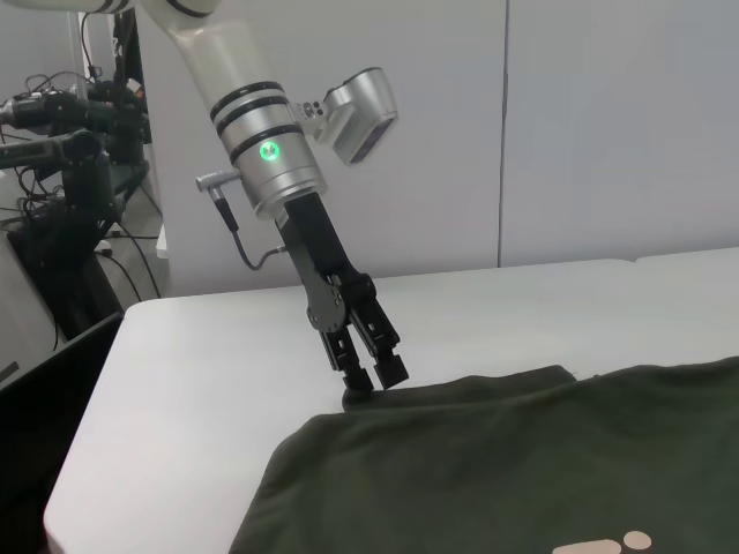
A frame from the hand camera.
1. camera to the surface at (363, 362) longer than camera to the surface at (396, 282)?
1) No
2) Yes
1
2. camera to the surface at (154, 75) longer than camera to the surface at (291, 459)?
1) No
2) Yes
2
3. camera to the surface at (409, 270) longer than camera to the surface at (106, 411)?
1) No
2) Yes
2
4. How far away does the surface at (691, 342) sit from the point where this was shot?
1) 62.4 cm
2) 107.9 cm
1
